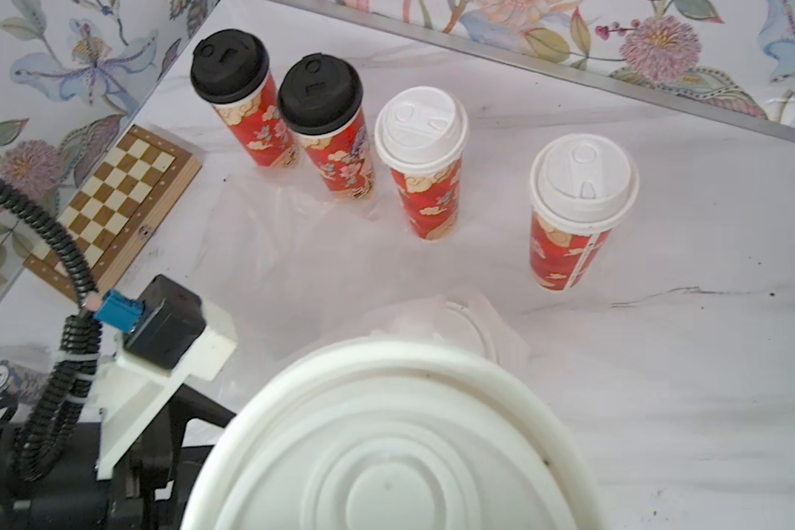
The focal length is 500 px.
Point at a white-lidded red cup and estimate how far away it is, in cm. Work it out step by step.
Position in the image: (583, 180)
Opposite edges: (534, 212), (629, 211)
Apparent size = sqrt((629 - 534)**2 + (212 - 211)**2) = 95 px
Real size ~ 7.5 cm
Distance = focal length * real size / apparent size = 500 * 7.5 / 95 = 39.5 cm
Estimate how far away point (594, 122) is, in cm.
64.1
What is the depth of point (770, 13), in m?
0.537
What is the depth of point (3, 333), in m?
0.669
